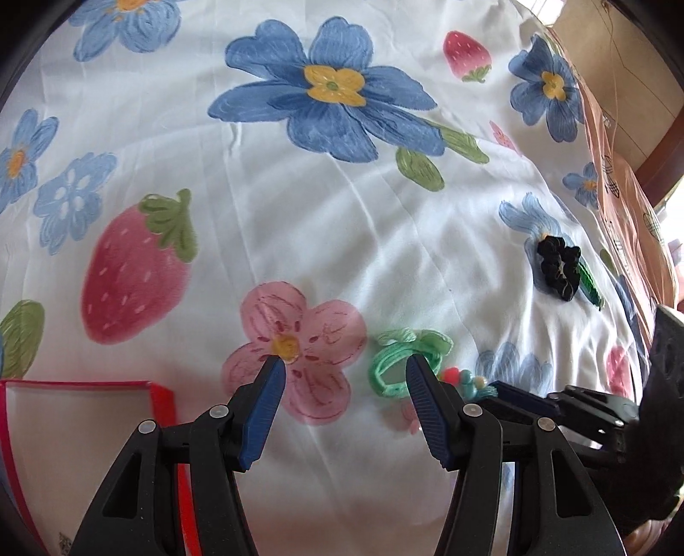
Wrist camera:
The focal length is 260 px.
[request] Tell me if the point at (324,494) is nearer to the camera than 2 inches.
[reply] nope
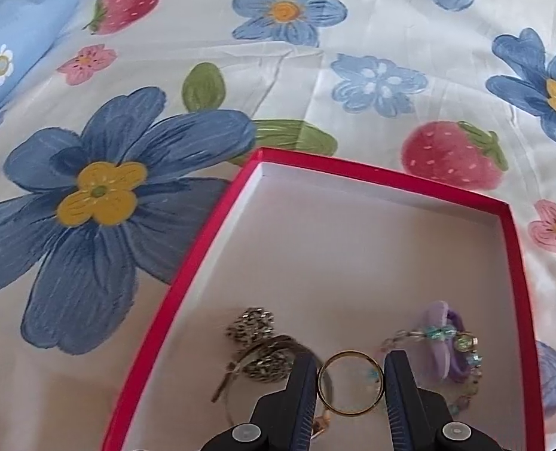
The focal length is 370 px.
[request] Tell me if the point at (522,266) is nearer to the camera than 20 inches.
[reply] yep
